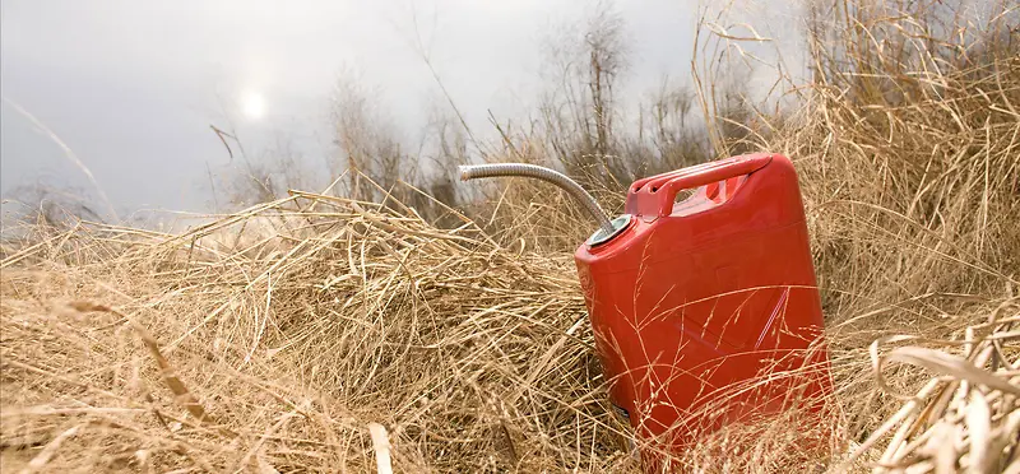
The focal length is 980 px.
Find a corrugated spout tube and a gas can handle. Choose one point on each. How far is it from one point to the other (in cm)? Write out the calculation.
Corrugated spout tube: pixel (545, 177), depth ≈ 147.9 cm
Gas can handle: pixel (709, 179), depth ≈ 144.1 cm
Difference across the image ≈ 24.0 cm
Depth difference = 147.9 - 144.1 = 3.8 cm
Total distance = √(difference across the image² + depth difference²) = √(24.0² + 3.8²) = 24.3 cm
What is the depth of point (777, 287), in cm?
147.0
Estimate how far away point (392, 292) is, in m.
1.724
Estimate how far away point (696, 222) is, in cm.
143.5
